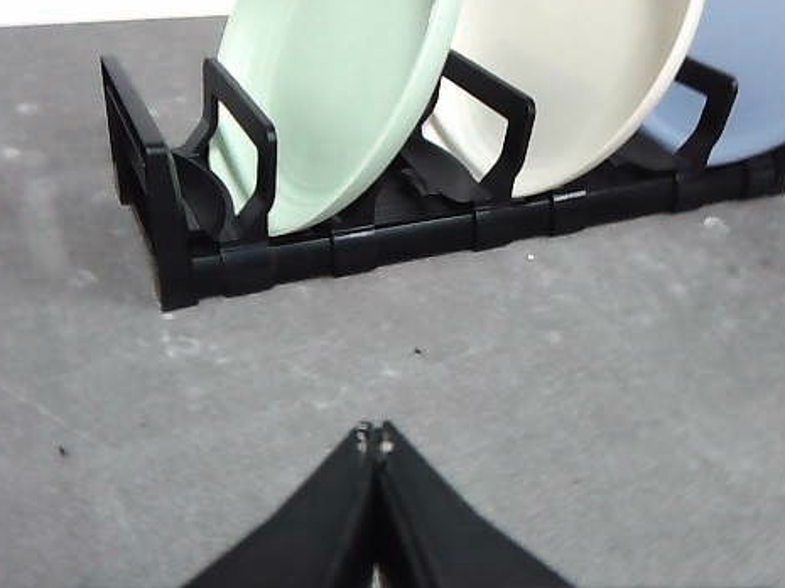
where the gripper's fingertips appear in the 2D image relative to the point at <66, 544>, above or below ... above
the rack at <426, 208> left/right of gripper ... right
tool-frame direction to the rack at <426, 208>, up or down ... down
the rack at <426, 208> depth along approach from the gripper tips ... 29.2 cm
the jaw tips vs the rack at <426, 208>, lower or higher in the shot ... lower
